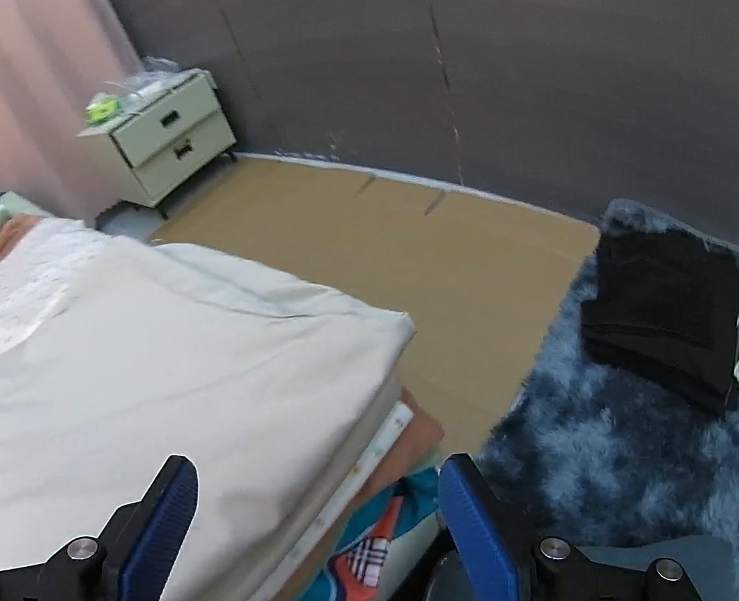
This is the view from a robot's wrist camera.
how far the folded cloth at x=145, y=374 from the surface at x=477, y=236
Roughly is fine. About 868 millimetres, straight-line.
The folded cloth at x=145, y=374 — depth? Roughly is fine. I'd say 270 millimetres.
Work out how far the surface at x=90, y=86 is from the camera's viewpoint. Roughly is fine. 1297 millimetres.
